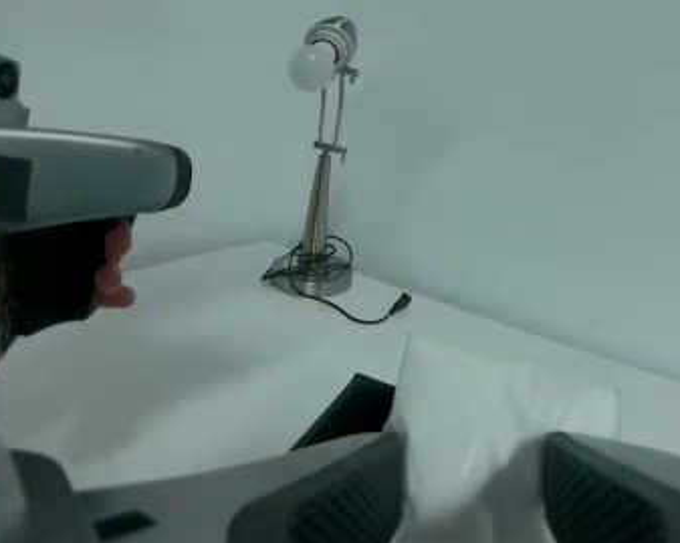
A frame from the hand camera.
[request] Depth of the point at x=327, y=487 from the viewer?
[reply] 0.070 m
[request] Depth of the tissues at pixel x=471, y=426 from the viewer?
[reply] 0.099 m
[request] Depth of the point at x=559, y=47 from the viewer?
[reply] 0.343 m
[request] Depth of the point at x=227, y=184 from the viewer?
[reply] 0.724 m
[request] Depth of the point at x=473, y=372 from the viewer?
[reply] 0.108 m
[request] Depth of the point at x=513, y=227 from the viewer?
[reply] 0.457 m
